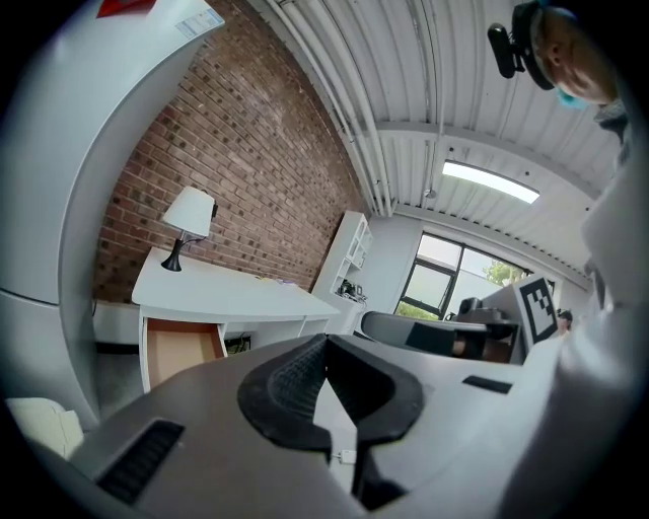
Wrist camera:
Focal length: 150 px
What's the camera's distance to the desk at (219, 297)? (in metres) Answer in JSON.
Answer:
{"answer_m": 0.544}
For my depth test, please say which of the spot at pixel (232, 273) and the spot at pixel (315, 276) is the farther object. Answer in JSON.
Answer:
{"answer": "spot at pixel (315, 276)"}
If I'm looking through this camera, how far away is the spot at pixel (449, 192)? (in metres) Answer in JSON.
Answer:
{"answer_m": 1.975}
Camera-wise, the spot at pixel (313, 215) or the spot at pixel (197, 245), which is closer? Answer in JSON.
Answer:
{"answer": "spot at pixel (197, 245)"}
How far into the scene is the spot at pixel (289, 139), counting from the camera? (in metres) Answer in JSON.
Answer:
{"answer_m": 1.086}
